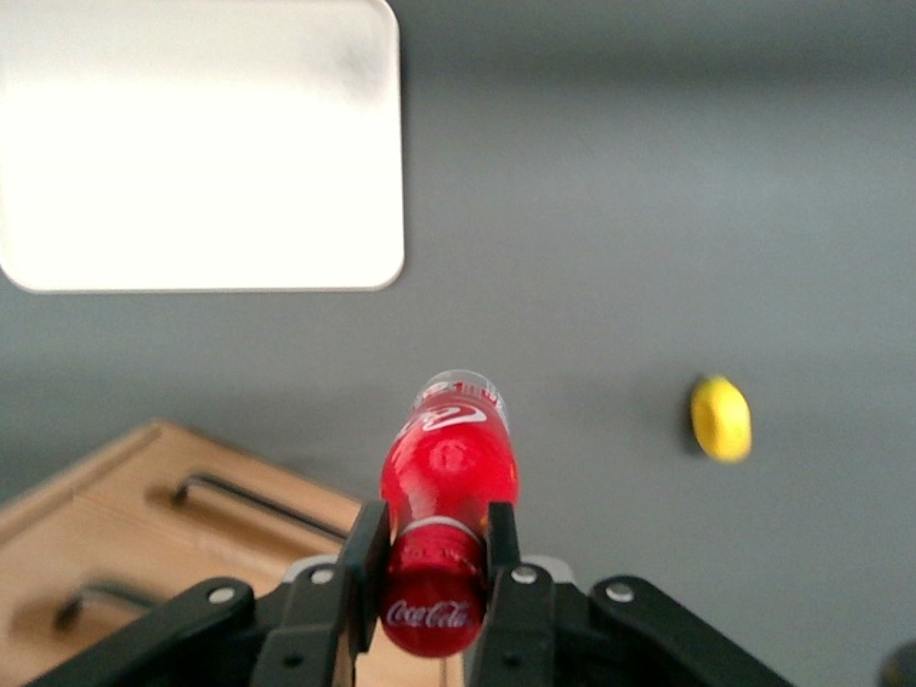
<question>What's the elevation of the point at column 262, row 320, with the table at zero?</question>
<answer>approximately 0.0 cm</answer>
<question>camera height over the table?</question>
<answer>approximately 55.2 cm</answer>
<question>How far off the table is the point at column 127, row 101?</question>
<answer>approximately 0.0 cm</answer>
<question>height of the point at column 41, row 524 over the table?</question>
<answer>approximately 18.6 cm</answer>
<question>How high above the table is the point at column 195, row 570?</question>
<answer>approximately 18.0 cm</answer>
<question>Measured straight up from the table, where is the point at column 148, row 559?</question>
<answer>approximately 18.6 cm</answer>
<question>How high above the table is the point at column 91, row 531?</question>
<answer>approximately 17.9 cm</answer>
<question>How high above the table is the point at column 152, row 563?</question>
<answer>approximately 18.7 cm</answer>
